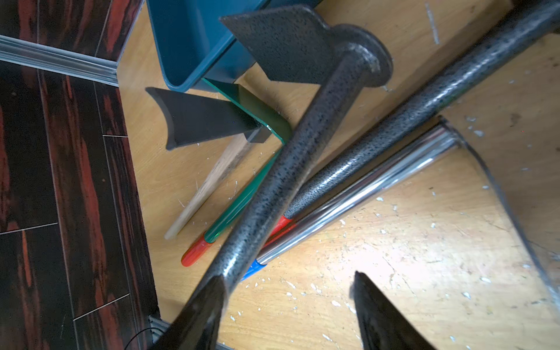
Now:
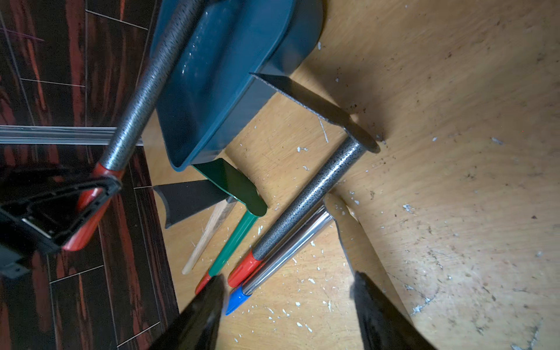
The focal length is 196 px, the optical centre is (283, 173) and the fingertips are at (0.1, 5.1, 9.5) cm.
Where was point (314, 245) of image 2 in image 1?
[381, 199]
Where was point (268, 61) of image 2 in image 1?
out of view
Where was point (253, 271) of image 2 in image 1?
[275, 234]
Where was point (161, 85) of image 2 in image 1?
out of view
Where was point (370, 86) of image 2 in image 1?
out of view
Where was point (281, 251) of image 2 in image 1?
[329, 207]
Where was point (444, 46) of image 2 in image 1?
out of view
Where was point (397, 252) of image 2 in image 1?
[549, 206]
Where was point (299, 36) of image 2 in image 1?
out of view
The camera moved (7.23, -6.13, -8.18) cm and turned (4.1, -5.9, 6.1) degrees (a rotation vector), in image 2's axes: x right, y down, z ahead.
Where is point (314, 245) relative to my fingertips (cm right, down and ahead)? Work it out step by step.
In image 1: (381, 199)
Lens distortion: small
With the camera's turn undone = (381, 199) rotated by (-4.1, 5.9, -6.1) degrees = (412, 203)
Parallax in x = 412 - 314 = 98 px
Pixels from centre = 412 - 283 = 129 px
Depth = (focal length * move right - pixels from centre * move ahead) / parallax = (196 * 7.23 - 129 * (-8.18)) / 98 = (1417.08 - (-1055.22)) / 98 = 2472.3 / 98 = 25.2 cm
Right of the camera: about 4.0 cm
Down from the camera: about 8.6 cm
From the fingertips = (right, down, depth) - fingertips = (4.0, 8.6, 25.2) - (0.1, 5.1, 9.5) = (3.9, 3.5, 15.7) cm
Would closing now pinch that exact spot? no
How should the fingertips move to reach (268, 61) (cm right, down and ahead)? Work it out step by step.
In image 1: out of view, so can't triangulate
Depth: about 18.4 cm
Right of the camera: about -1.4 cm
Down from the camera: about -9.8 cm
From the fingertips = (right, down, depth) - fingertips = (-1.4, -9.8, 18.4) - (0.1, 5.1, 9.5) = (-1.5, -14.9, 8.9) cm
Would closing now pinch that exact spot? no
